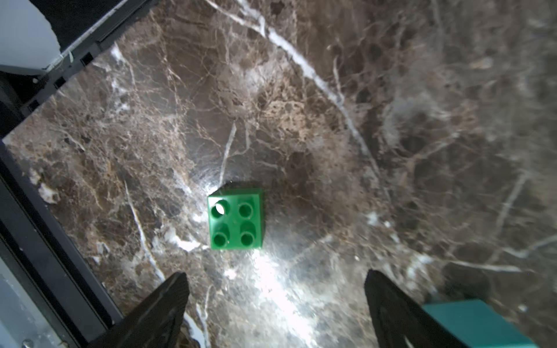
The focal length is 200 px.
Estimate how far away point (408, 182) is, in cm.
12.7
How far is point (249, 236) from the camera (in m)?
0.12
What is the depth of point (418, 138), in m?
0.12
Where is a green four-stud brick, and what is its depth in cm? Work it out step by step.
Pixel: (236, 221)
Endpoints: (208, 219), (263, 218)
Apparent span = √((263 − 208)² + (219 − 218)²) = 55 px
True span ≈ 3.2 cm
Depth = focal length × true span ÷ apparent span = 200 × 3.2 ÷ 55 = 11.6 cm
